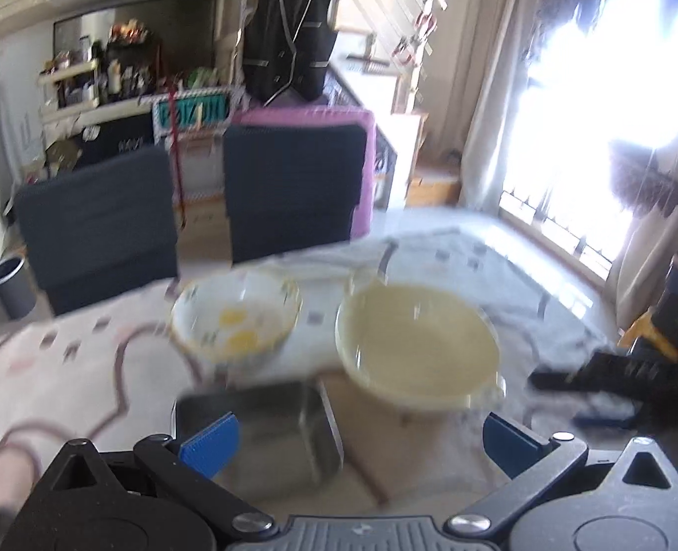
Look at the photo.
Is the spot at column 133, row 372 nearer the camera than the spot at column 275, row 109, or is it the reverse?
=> The spot at column 133, row 372.
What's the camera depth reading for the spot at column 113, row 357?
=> 37.3 cm.
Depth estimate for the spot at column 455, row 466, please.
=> 30.3 cm.
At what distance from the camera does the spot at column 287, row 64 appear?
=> 161.7 cm.
